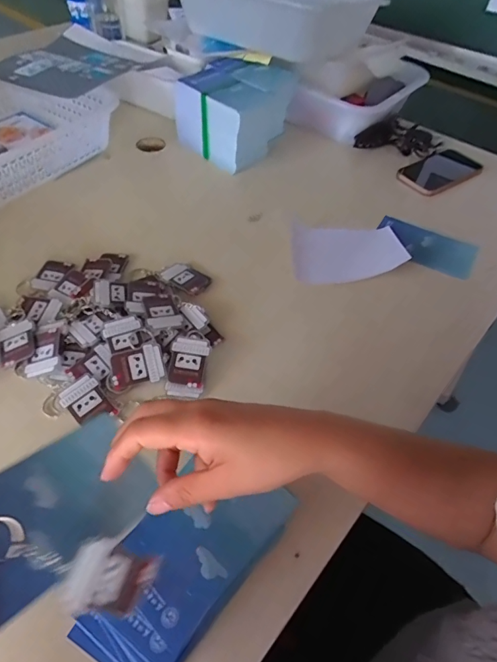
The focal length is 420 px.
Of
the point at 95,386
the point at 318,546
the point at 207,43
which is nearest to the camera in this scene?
the point at 318,546

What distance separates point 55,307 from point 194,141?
388 millimetres

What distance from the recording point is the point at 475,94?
2.261 meters

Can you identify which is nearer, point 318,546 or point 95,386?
point 318,546

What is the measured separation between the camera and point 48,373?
42.2cm

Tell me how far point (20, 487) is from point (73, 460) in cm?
3.5

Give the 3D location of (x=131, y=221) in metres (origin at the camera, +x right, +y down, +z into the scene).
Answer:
(-0.236, -0.220, 0.853)

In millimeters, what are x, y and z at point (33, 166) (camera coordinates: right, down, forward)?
(-303, -232, 597)

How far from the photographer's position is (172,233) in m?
0.863

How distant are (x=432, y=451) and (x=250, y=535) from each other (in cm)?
15.3

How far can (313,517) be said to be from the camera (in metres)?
0.352

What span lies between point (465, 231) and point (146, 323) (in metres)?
0.896

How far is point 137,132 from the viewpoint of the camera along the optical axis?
75.7 centimetres

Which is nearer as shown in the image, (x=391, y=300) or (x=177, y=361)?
(x=177, y=361)

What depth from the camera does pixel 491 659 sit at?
0.829 ft

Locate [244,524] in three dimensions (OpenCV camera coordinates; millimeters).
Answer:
(-3, 154, 337)

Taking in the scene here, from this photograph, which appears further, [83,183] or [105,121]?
[83,183]

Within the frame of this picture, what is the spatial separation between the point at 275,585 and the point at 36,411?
0.872 ft

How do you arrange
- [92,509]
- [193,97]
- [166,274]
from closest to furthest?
[92,509] → [166,274] → [193,97]

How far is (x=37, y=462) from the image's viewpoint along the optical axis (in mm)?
283

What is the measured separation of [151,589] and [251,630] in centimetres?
8.2

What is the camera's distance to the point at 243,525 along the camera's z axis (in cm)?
33.7

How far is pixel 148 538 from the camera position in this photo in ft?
1.043
